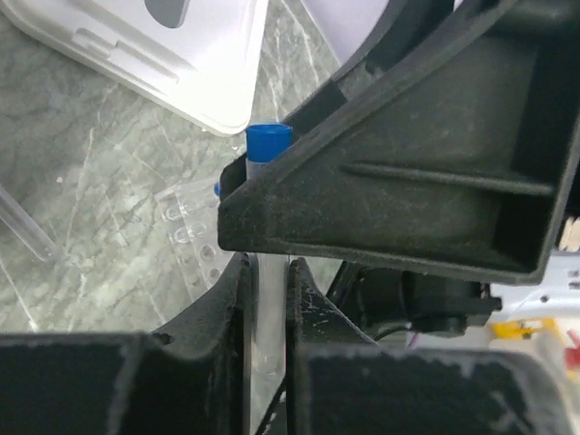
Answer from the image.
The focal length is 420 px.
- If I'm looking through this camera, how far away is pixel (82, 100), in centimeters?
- 30.3 cm.
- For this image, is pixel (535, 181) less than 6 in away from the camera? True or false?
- True.
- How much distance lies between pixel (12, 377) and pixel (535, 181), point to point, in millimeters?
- 104 mm.
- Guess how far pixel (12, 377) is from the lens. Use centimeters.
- 3.3 cm.
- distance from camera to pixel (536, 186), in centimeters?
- 9.5 cm.
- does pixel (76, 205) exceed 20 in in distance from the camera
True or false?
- False.
